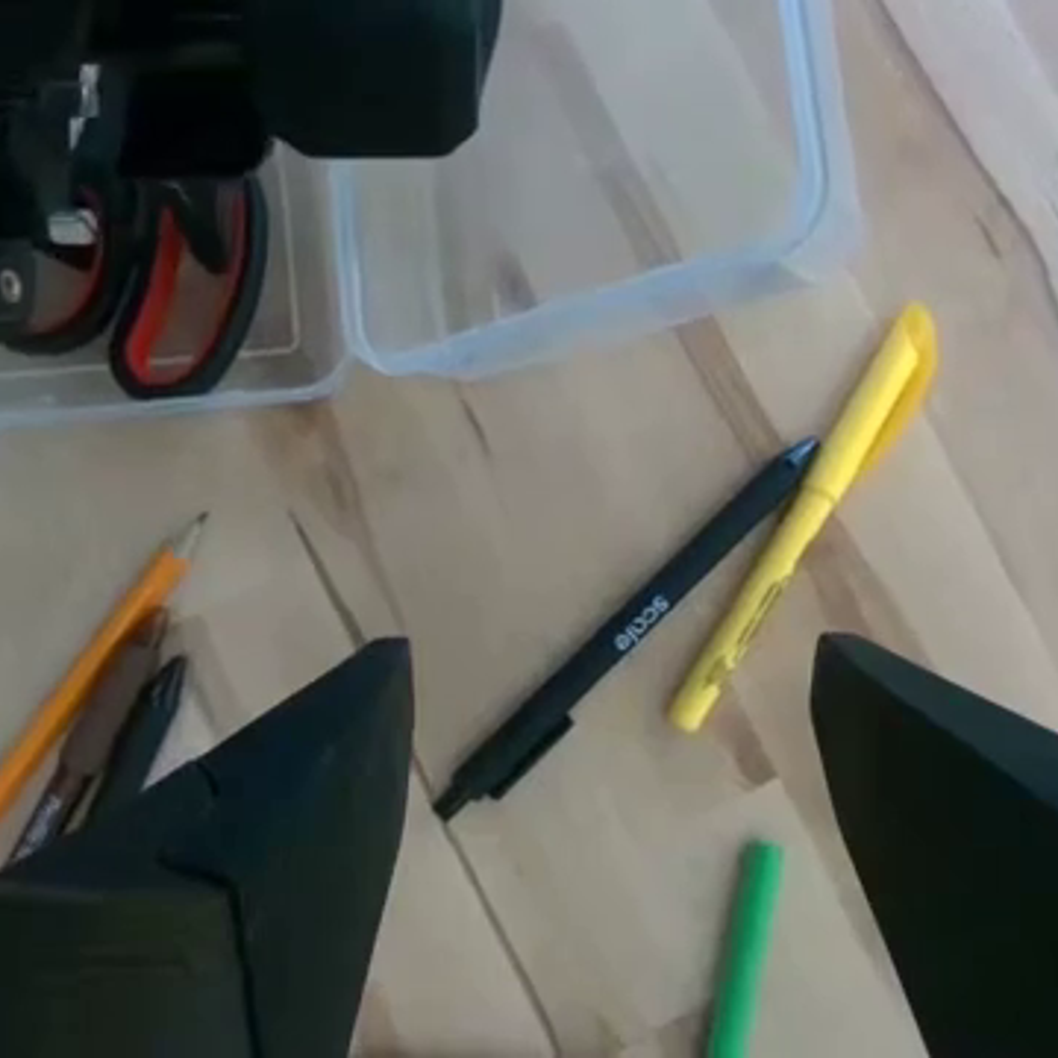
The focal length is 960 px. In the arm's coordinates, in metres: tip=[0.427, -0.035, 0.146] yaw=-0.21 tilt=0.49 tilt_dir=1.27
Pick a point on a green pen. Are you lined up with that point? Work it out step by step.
Green pen: pixel (747, 938)
Where the gripper would land: (556, 668)
Offset right in the image ≈ 0.052 m
Offset up in the image ≈ -0.073 m
Image right, in the arm's axes = (cos(yaw), sin(yaw)) = (cos(-0.21), sin(-0.21)) = (0.978, -0.208)
Image up, in the arm's axes = (-sin(yaw), cos(yaw)) = (0.208, 0.978)
Move = offset right * image right + offset up * image up = 0.052 * (0.978, -0.208) + (-0.073) * (0.208, 0.978) = (0.036, -0.082) m
New position = tip + move = (0.427, -0.035) + (0.036, -0.082) = (0.463, -0.117) m
Length of the move = sqrt(0.036^2 + (-0.082)^2) = 0.090 m
Lined up (within 0.02 m)? 0.090 >= 0.02, so no
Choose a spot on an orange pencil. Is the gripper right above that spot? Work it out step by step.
Orange pencil: pixel (168, 568)
Where the gripper would land: (556, 668)
Offset right in the image ≈ -0.103 m
Offset up in the image ≈ 0.026 m
Image right, in the arm's axes = (cos(yaw), sin(yaw)) = (cos(-0.21), sin(-0.21)) = (0.978, -0.208)
Image up, in the arm's axes = (-sin(yaw), cos(yaw)) = (0.208, 0.978)
Move = offset right * image right + offset up * image up = -0.103 * (0.978, -0.208) + 0.026 * (0.208, 0.978) = (-0.095, 0.047) m
New position = tip + move = (0.427, -0.035) + (-0.095, 0.047) = (0.332, 0.012) m
Length of the move = sqrt((-0.095)^2 + 0.047^2) = 0.106 m
Lined up (within 0.02 m)? 0.106 >= 0.02, so no
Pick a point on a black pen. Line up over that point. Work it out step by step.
Black pen: pixel (506, 753)
Where the gripper would land: (556, 668)
Offset right in the image ≈ -0.014 m
Offset up in the image ≈ -0.022 m
Image right, in the arm's axes = (cos(yaw), sin(yaw)) = (cos(-0.21), sin(-0.21)) = (0.978, -0.208)
Image up, in the arm's axes = (-sin(yaw), cos(yaw)) = (0.208, 0.978)
Move = offset right * image right + offset up * image up = -0.014 * (0.978, -0.208) + (-0.022) * (0.208, 0.978) = (-0.018, -0.019) m
New position = tip + move = (0.427, -0.035) + (-0.018, -0.019) = (0.409, -0.054) m
Length of the move = sqrt((-0.018)^2 + (-0.019)^2) = 0.026 m
Already lined up (within 0.02 m)? 0.026 >= 0.02, so no
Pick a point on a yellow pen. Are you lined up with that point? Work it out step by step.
Yellow pen: pixel (891, 386)
Where the gripper would land: (556, 668)
Offset right in the image ≈ 0.095 m
Offset up in the image ≈ 0.080 m
Image right, in the arm's axes = (cos(yaw), sin(yaw)) = (cos(-0.21), sin(-0.21)) = (0.978, -0.208)
Image up, in the arm's axes = (-sin(yaw), cos(yaw)) = (0.208, 0.978)
Move = offset right * image right + offset up * image up = 0.095 * (0.978, -0.208) + 0.080 * (0.208, 0.978) = (0.110, 0.058) m
New position = tip + move = (0.427, -0.035) + (0.110, 0.058) = (0.537, 0.023) m
Length of the move = sqrt(0.110^2 + 0.058^2) = 0.124 m
Lined up (within 0.02 m)? 0.124 >= 0.02, so no
